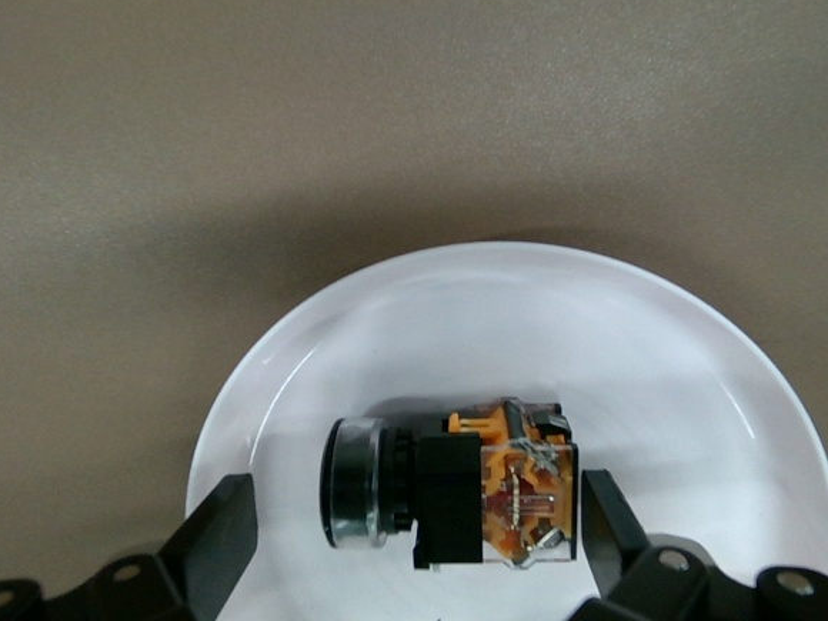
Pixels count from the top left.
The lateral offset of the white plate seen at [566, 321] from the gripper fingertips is 42 millimetres to the right.
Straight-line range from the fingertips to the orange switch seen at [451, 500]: 23 millimetres.
